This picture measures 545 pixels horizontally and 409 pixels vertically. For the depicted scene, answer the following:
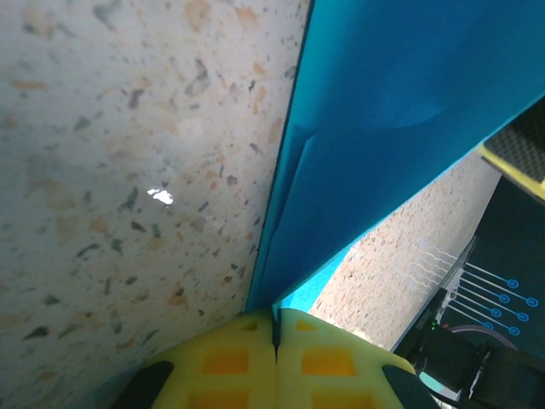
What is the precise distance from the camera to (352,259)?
133 mm

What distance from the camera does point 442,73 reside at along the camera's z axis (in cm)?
6.3

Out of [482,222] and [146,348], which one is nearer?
[146,348]

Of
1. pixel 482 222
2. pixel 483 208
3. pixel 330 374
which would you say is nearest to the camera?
pixel 330 374

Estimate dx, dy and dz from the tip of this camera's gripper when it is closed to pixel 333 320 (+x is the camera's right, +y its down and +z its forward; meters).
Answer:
(0.026, 0.017, 0.053)

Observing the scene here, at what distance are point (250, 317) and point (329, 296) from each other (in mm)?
55

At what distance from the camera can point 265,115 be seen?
6.2 cm

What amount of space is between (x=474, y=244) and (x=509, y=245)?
5.6cm

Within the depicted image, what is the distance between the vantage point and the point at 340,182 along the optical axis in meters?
0.07

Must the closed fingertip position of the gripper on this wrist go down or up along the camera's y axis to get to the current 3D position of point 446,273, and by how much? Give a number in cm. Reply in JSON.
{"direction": "down", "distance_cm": 6.6}

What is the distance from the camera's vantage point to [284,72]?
0.201ft

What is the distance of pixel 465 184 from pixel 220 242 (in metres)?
0.28

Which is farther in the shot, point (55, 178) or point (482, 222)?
point (482, 222)

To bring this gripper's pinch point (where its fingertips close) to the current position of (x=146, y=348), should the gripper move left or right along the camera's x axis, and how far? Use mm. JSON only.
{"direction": "left", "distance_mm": 25}

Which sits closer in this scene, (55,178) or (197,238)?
(55,178)

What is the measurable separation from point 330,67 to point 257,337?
0.06 metres

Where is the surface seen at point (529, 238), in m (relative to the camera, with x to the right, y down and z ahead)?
(0.456, 0.061, 0.582)

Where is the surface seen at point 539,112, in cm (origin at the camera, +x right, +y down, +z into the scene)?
(4.7, -1.6, 5.8)

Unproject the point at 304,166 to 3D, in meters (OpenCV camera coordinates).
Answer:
(0.007, -0.008, 0.072)

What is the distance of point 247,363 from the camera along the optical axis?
0.208ft

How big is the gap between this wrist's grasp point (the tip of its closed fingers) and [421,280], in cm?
25.7

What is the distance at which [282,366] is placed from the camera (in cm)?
6.1

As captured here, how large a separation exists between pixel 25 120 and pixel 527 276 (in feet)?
2.50

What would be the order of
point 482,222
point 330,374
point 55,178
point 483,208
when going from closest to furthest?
point 55,178, point 330,374, point 483,208, point 482,222

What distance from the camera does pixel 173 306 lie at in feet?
0.21

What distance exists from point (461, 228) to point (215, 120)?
41.2 centimetres

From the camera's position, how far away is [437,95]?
0.211ft
